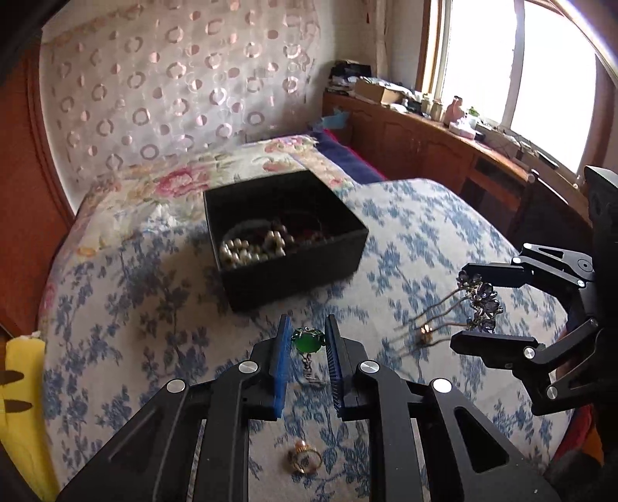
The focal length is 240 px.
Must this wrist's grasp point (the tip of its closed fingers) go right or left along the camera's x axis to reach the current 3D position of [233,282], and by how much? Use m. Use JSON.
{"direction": "left", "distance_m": 0.055}

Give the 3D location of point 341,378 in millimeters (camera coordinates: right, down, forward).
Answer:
(12, 40, 76)

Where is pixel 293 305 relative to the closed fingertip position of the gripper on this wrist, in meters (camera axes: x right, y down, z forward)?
(-0.013, 0.003, 0.079)

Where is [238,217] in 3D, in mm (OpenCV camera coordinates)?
(-81, -52, 263)

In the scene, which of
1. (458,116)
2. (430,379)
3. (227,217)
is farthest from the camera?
(458,116)

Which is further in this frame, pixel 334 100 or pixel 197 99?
pixel 334 100

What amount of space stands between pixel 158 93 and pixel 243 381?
6.698 ft

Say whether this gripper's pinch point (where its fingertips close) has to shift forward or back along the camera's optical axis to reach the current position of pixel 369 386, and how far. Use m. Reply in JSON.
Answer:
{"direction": "back", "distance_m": 0.059}

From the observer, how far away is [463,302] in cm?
21.7

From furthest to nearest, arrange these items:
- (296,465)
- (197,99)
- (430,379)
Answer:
(197,99), (430,379), (296,465)

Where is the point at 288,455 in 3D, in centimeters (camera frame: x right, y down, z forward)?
(-1.4, 13.1, 12.3)

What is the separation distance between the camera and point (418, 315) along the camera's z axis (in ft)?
0.676

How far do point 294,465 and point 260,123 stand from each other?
7.137 feet

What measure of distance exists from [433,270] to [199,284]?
0.254m

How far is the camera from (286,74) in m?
1.527

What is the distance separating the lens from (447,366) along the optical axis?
0.555ft

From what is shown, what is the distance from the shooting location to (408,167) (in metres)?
1.391

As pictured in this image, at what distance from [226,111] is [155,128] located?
1.988ft

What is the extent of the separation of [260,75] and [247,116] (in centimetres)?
38.4

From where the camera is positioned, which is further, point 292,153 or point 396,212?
point 292,153

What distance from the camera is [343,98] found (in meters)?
1.636

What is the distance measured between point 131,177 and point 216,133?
982 millimetres

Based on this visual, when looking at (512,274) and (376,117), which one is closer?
(512,274)

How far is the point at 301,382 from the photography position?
16.2 centimetres

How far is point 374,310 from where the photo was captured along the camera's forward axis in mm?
209

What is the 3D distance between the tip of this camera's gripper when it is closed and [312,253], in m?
0.068

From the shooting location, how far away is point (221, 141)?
173.8 cm
